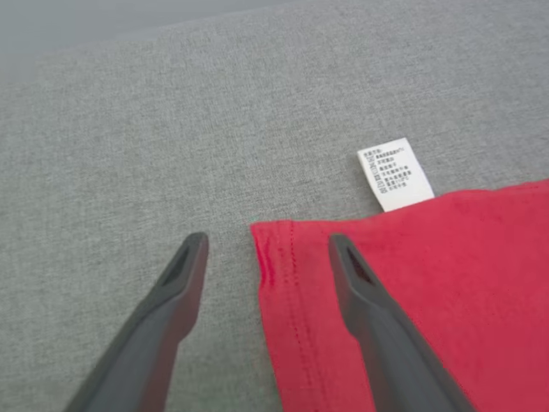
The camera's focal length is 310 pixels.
<question>From this photo, how wide is the white label, in cm?</question>
<answer>2.6 cm</answer>
<question>Next, the distance between the white label and the garment. Give it in cm.</question>
<answer>7.4 cm</answer>
